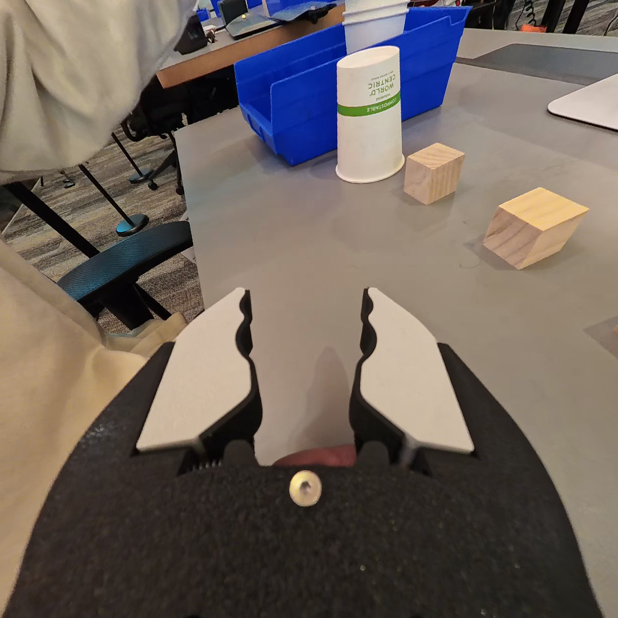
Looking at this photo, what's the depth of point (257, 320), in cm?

23.2

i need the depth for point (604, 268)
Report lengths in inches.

7.6

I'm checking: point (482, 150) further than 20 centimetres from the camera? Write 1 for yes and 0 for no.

1

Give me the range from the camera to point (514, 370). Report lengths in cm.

16.6

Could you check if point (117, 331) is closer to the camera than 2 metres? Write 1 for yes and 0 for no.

1

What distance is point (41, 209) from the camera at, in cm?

51.2

